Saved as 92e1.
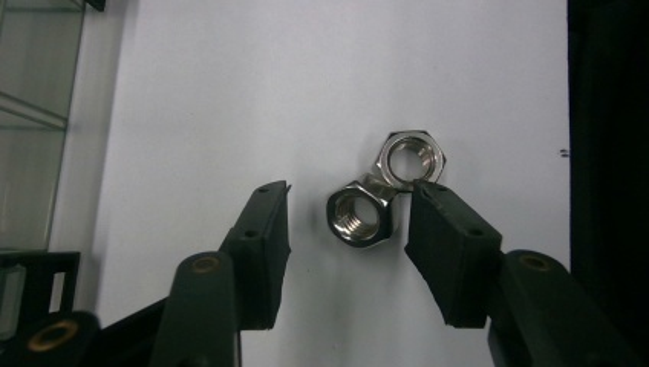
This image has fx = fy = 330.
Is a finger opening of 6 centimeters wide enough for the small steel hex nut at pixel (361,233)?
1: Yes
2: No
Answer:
1
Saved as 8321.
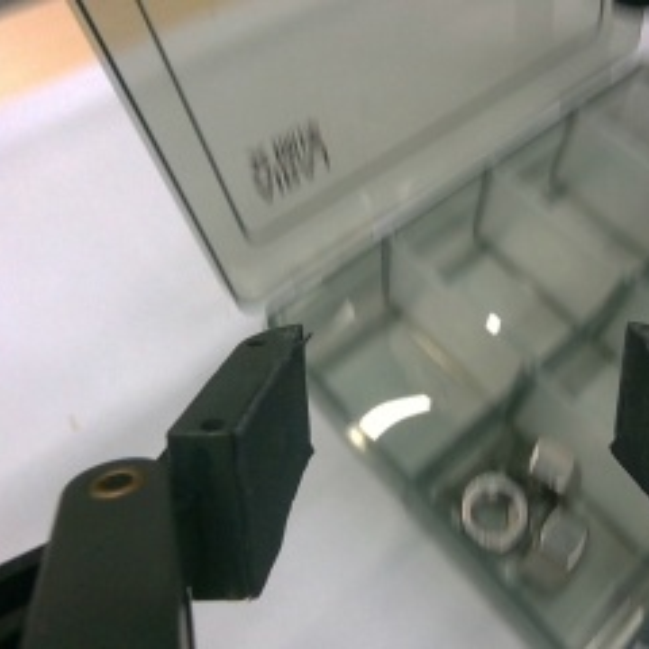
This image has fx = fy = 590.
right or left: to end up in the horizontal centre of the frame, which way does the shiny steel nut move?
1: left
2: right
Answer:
1
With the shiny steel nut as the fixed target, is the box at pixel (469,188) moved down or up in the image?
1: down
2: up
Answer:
1
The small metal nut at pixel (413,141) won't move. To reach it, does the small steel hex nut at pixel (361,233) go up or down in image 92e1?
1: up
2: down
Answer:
1
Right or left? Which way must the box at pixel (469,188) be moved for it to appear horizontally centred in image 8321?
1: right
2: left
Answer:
2
